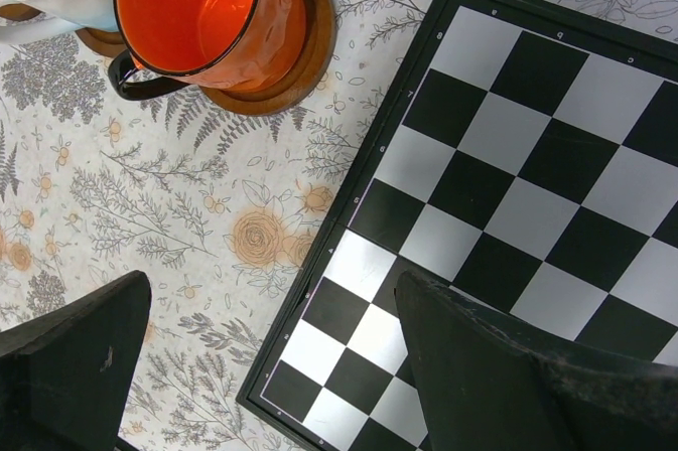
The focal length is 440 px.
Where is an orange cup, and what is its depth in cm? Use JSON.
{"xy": [207, 25], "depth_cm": 30.0}
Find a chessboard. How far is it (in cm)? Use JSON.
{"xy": [549, 162], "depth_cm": 23.6}
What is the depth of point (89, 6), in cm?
27.6
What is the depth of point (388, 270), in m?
0.28
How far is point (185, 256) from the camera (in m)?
0.35
